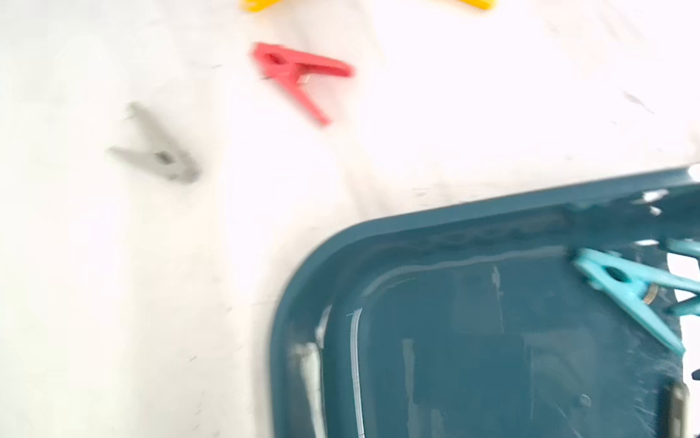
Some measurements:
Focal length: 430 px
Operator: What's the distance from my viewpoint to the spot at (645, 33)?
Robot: Close to 7.8 inches.
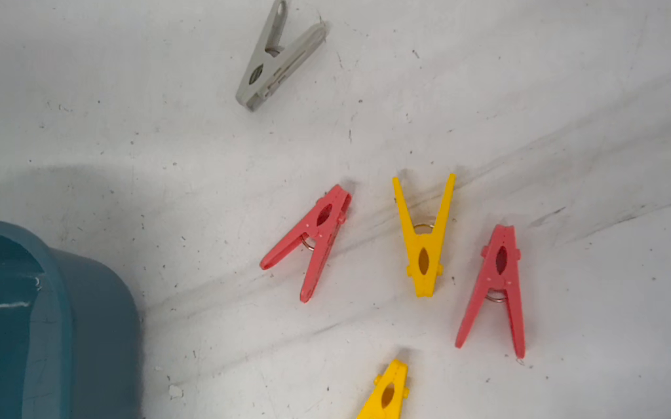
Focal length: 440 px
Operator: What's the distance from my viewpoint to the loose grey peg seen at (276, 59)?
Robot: Close to 9.8 inches.
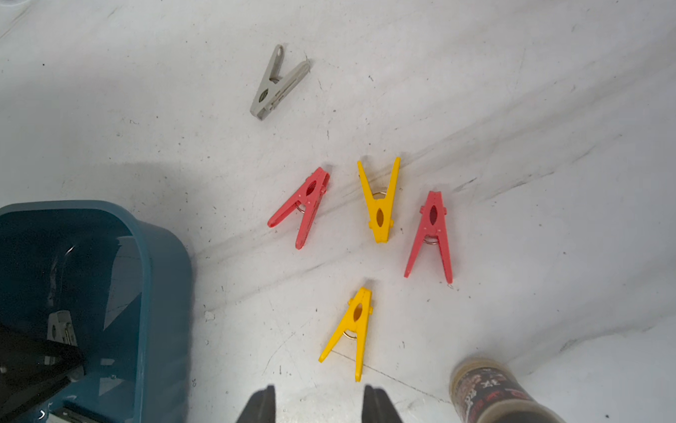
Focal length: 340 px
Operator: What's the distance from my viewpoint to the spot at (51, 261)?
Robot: Close to 11.0 inches.
